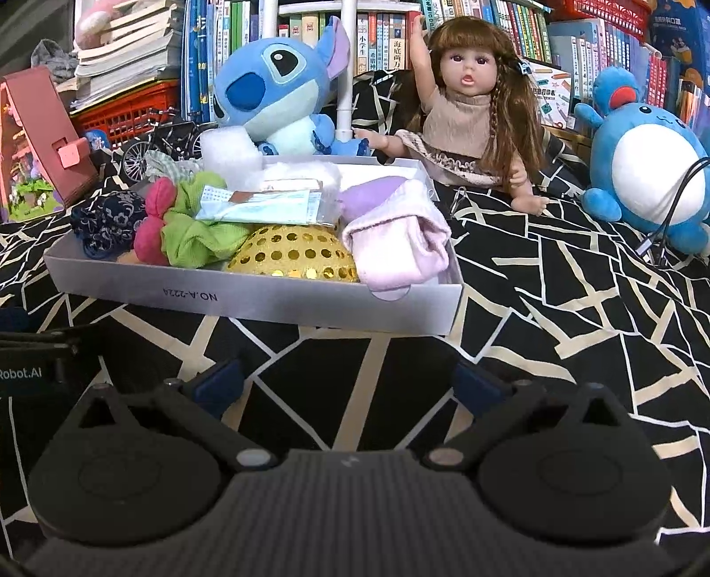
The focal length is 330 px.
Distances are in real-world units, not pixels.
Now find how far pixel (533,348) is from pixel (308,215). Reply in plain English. Somewhere around 0.152 meters.
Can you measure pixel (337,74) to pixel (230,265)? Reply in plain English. Best guess: 0.280 meters.
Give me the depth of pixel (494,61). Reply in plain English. I'd say 0.287 meters.
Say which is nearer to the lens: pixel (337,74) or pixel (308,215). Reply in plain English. That's pixel (308,215).
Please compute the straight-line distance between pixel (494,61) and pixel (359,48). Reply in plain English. Best guess: 0.208 meters.
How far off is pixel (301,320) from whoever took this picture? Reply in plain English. Looks like 0.178 meters.
